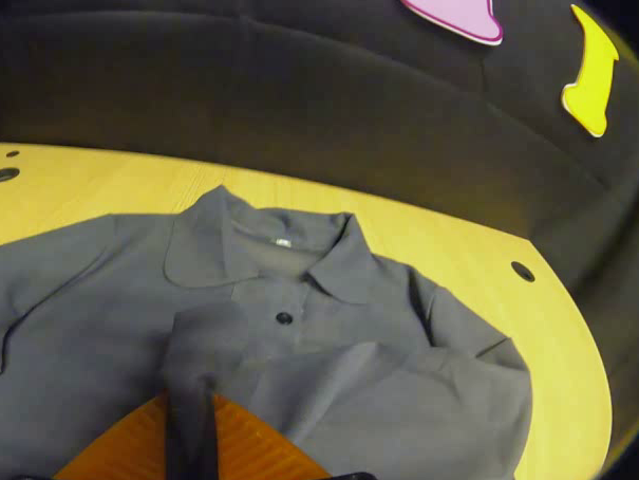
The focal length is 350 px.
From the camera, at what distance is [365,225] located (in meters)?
0.478

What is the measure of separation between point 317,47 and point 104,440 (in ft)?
1.447

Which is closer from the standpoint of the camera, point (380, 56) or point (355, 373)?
point (355, 373)

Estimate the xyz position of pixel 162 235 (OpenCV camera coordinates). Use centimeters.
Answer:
(-15.4, -0.6, 30.9)

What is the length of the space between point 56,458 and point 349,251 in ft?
1.129

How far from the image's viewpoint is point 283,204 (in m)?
0.455

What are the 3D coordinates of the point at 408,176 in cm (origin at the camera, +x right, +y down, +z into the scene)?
(14.8, -11.1, 52.4)

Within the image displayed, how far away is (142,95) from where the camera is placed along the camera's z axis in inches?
14.59

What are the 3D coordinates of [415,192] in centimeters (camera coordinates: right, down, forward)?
(16.7, -8.6, 55.4)

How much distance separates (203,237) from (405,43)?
364mm

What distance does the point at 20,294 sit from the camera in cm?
18.7

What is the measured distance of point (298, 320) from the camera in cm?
28.2

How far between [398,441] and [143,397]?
17.7cm

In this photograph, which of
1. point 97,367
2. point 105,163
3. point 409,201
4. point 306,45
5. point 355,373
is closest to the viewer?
point 97,367

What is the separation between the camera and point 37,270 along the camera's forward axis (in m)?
0.213

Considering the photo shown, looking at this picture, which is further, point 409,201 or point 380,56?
point 409,201

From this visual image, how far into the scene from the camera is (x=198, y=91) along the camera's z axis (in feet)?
1.251

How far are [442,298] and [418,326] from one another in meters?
0.053

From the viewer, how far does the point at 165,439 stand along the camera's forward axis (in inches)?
3.42

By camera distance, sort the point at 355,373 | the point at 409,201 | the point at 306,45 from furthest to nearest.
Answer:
the point at 409,201
the point at 306,45
the point at 355,373

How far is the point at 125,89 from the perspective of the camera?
14.01 inches

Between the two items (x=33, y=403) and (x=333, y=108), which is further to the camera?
(x=333, y=108)

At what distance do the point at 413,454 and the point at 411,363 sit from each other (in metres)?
0.090
